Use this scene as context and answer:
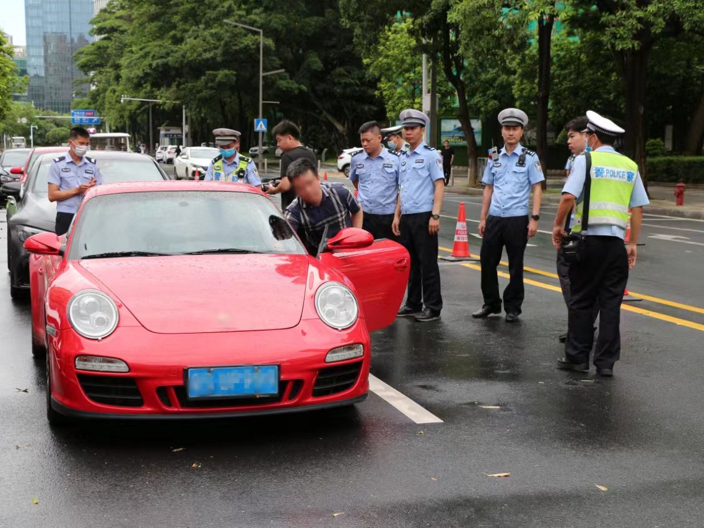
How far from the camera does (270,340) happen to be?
4.81 m

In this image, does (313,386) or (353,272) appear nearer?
(313,386)

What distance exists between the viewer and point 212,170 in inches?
385

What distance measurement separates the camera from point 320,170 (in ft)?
167

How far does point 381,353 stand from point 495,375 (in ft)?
3.39

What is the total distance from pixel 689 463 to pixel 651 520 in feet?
2.76

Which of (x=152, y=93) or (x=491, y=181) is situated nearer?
(x=491, y=181)

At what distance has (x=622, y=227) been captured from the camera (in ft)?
21.0

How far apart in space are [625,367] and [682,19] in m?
18.6

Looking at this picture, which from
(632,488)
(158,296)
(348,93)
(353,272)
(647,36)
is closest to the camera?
(632,488)

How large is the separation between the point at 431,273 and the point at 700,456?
406 centimetres

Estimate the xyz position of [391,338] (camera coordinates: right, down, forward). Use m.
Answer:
(0.31, 0.58, 7.78)

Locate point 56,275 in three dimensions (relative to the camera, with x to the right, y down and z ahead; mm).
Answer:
(-1652, 66, 5525)

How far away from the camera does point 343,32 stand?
196ft

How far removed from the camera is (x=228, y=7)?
56.5 m

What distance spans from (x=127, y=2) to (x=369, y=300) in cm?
7663

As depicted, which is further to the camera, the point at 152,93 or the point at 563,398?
the point at 152,93

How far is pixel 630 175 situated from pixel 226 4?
52.6 meters

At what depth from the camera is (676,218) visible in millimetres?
22593

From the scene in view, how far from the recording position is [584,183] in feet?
20.9

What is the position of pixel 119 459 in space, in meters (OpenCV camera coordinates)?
(-1.09, 0.92, 4.65)

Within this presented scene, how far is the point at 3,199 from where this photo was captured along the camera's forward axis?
25885mm

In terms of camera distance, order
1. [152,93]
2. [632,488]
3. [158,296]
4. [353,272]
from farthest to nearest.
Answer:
[152,93], [353,272], [158,296], [632,488]
